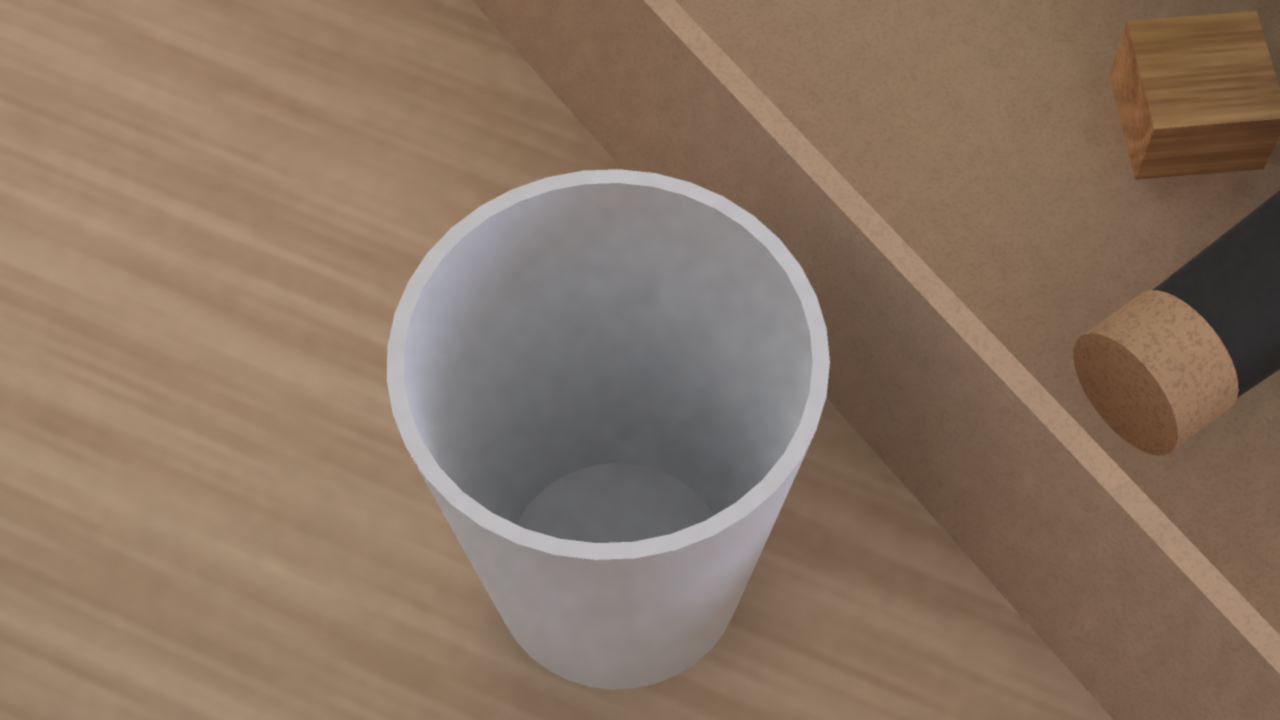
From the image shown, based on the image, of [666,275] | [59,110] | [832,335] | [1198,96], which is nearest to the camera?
[666,275]

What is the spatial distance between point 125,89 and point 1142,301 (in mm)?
256

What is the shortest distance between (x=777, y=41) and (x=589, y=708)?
179 mm

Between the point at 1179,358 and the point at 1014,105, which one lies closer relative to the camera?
the point at 1179,358

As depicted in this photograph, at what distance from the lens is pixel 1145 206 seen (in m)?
0.479

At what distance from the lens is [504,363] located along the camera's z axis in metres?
0.400

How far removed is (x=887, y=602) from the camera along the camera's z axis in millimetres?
435

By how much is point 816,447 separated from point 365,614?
0.353 ft

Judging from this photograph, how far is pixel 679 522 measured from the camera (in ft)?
1.444

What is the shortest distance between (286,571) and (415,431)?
0.357 ft

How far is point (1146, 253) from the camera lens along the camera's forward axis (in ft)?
1.553

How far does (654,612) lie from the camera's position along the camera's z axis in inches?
14.54

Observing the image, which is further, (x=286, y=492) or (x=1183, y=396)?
(x=286, y=492)

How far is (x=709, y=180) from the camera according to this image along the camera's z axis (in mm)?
445

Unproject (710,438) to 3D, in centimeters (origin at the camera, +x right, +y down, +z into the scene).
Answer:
(1.5, 1.7, 42.3)

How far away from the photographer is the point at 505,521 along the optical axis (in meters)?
0.336

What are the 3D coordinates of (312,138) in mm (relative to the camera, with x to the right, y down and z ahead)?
(-81, -55, 494)
